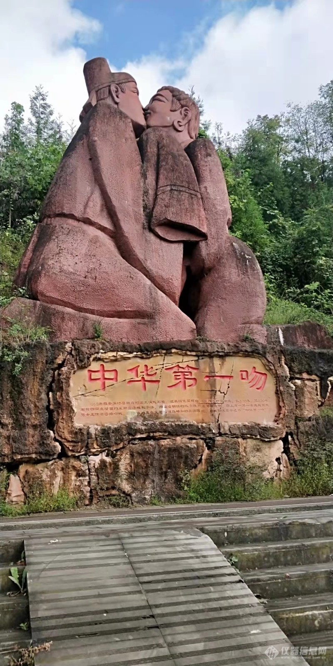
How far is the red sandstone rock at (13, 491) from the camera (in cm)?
422.3
